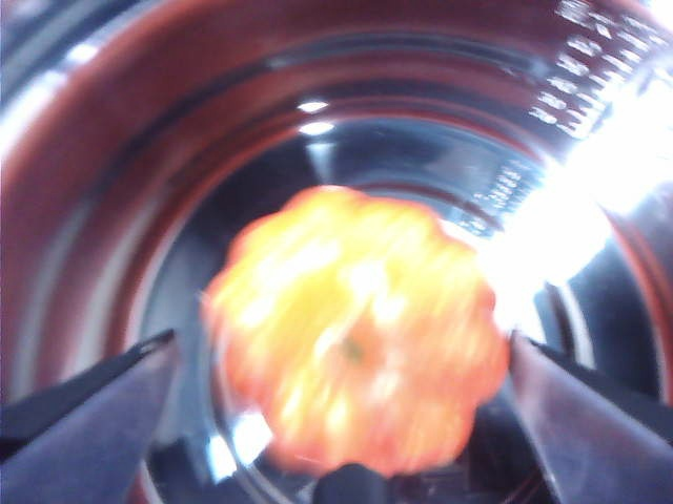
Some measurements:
Measured at the fingertips, my distance to the blurred orange pumpkin located at [358, 336] is 0.02 meters.
